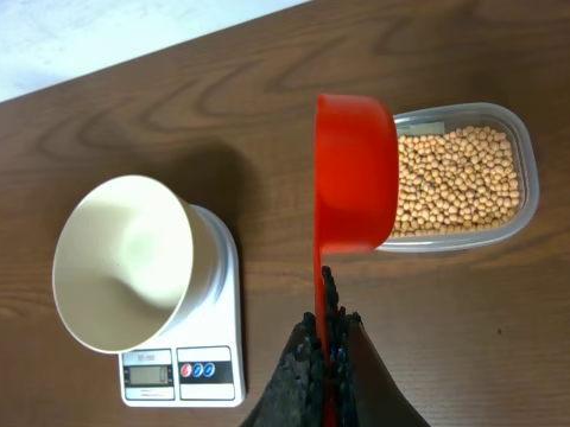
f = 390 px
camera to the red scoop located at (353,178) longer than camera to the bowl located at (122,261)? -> No
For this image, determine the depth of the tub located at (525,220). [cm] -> I'd say 28.1 cm.
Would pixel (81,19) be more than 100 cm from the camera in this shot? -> No
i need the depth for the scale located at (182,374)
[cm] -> It's roughly 42.6 cm from the lens.
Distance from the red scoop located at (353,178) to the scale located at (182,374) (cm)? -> ~39.8 cm
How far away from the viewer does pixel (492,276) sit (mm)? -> The camera is 342 mm from pixel (492,276).
